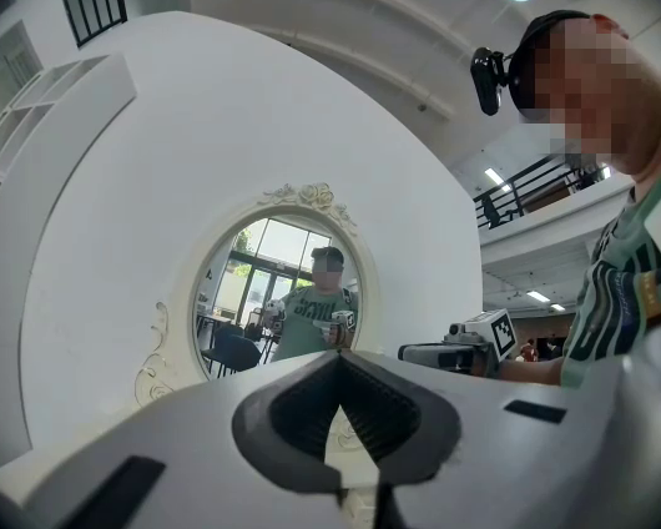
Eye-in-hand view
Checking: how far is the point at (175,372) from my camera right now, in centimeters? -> The camera is 34.0 cm from the point at (175,372).
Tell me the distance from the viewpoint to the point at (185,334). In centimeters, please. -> The depth is 36.6 cm.
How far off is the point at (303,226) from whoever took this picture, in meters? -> The camera is 0.561 m from the point at (303,226).
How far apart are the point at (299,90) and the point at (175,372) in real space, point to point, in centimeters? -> Straight line: 111.7 cm.
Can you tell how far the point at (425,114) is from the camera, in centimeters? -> I'd say 320.5 cm.
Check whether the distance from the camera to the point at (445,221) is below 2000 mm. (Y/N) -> Y.
